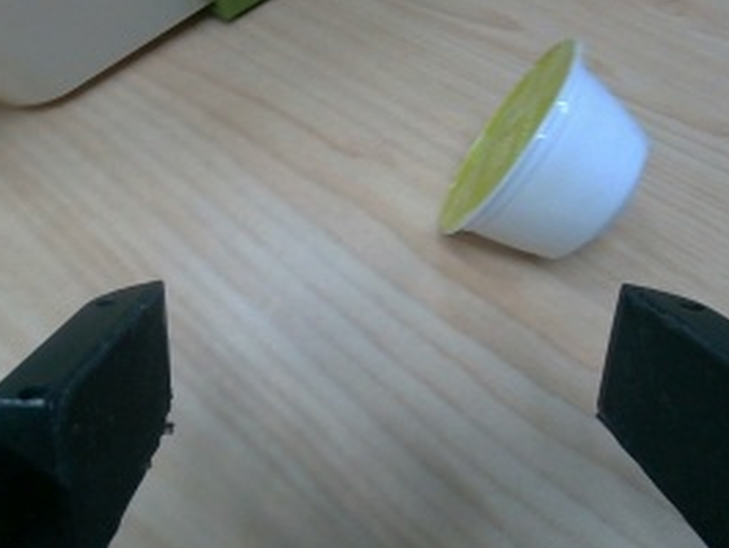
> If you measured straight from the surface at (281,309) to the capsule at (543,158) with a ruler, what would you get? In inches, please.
2.7 in
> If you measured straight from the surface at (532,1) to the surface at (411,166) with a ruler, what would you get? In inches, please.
4.3 in
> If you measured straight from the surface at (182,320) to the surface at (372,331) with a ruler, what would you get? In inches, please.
1.8 in
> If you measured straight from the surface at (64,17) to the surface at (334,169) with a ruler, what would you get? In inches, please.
3.4 in
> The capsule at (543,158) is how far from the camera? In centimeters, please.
13.6 cm
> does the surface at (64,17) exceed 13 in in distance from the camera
No
